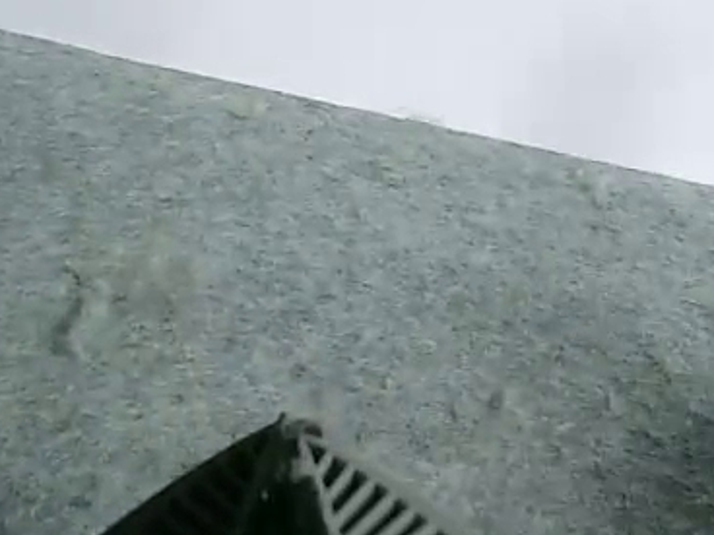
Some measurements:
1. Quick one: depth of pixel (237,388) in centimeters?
27.9
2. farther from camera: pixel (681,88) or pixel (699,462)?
pixel (681,88)
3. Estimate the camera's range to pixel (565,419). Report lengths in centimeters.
30.1
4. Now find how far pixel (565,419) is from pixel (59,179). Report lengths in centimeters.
21.7
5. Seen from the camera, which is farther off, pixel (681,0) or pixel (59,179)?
pixel (681,0)
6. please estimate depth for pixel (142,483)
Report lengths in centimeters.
24.2
